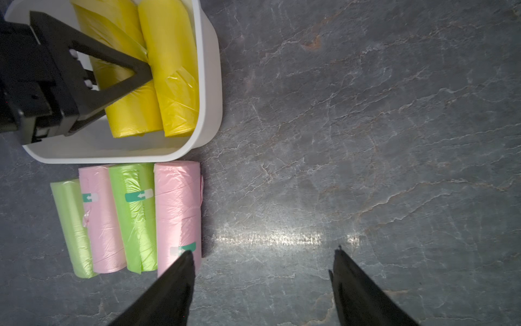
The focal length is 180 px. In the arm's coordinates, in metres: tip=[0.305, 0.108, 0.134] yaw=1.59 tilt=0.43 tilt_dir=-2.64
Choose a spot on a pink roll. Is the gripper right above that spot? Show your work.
Pink roll: pixel (178, 178)
Spot straight below the gripper: (283, 195)
Offset right in the picture ≈ -0.114 m
Offset up in the picture ≈ 0.021 m
Picture right, in the arm's axes = (cos(yaw), sin(yaw)) = (cos(1.59), sin(1.59)) = (-0.019, 1.000)
Picture up, in the arm's axes = (-sin(yaw), cos(yaw)) = (-1.000, -0.019)
Move = offset right · picture right + offset up · picture up = -0.114 · (-0.019, 1.000) + 0.021 · (-1.000, -0.019) = (-0.019, -0.114) m
Target = tip + move = (0.305, 0.108) + (-0.019, -0.114) = (0.286, -0.006) m
Distance to move = √((-0.019)² + (-0.114)²) = 0.116 m
Lined up (within 0.02 m)? 0.116 ≥ 0.02, so no
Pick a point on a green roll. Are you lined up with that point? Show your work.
Green roll: pixel (131, 177)
Spot straight below the gripper: (283, 195)
Offset right in the picture ≈ -0.173 m
Offset up in the picture ≈ 0.019 m
Picture right, in the arm's axes = (cos(yaw), sin(yaw)) = (cos(1.59), sin(1.59)) = (-0.019, 1.000)
Picture up, in the arm's axes = (-sin(yaw), cos(yaw)) = (-1.000, -0.019)
Move = offset right · picture right + offset up · picture up = -0.173 · (-0.019, 1.000) + 0.019 · (-1.000, -0.019) = (-0.016, -0.173) m
Target = tip + move = (0.305, 0.108) + (-0.016, -0.173) = (0.289, -0.065) m
Distance to move = √((-0.016)² + (-0.173)²) = 0.174 m
Lined up (within 0.02 m)? 0.174 ≥ 0.02, so no
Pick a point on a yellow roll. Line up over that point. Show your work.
Yellow roll: pixel (163, 15)
Spot straight below the gripper: (283, 195)
Offset right in the picture ≈ -0.112 m
Offset up in the picture ≈ 0.170 m
Picture right, in the arm's axes = (cos(yaw), sin(yaw)) = (cos(1.59), sin(1.59)) = (-0.019, 1.000)
Picture up, in the arm's axes = (-sin(yaw), cos(yaw)) = (-1.000, -0.019)
Move = offset right · picture right + offset up · picture up = -0.112 · (-0.019, 1.000) + 0.170 · (-1.000, -0.019) = (-0.168, -0.115) m
Target = tip + move = (0.305, 0.108) + (-0.168, -0.115) = (0.137, -0.007) m
Distance to move = √((-0.168)² + (-0.115)²) = 0.204 m
Already lined up (within 0.02 m)? 0.204 ≥ 0.02, so no
